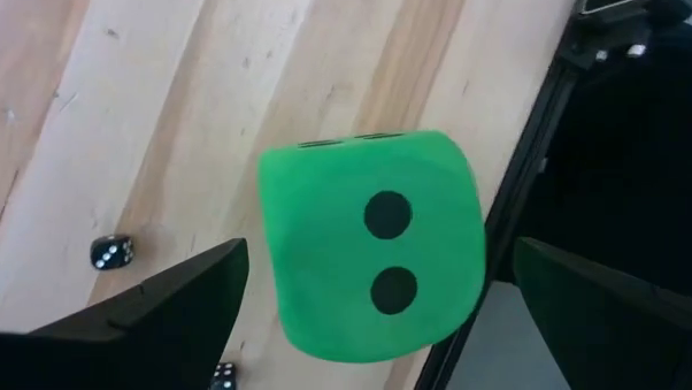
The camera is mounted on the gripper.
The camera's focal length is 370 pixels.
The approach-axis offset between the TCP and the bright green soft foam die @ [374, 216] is 17 mm.
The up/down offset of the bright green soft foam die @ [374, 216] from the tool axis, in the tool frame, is 3 mm up.
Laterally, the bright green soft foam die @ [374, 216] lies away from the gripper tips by 2 mm to the left.
